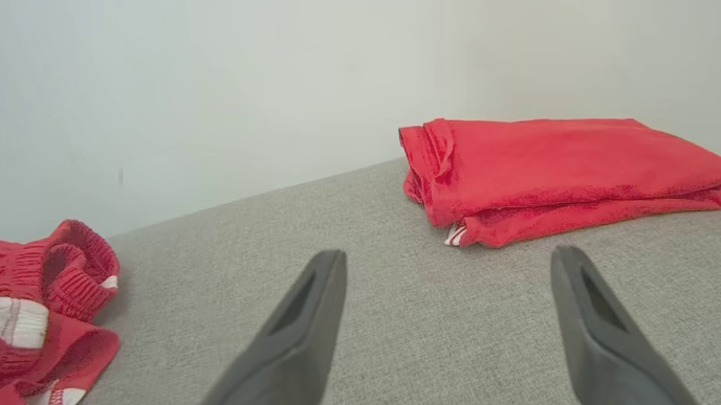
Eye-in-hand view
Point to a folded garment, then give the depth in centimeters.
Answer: (x=561, y=172), 32 centimeters
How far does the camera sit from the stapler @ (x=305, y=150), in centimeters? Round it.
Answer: No stapler in this image.
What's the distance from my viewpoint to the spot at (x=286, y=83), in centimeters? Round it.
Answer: Roughly 60 centimeters.
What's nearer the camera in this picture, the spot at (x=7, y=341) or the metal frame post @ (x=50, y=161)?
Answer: Not in this picture.
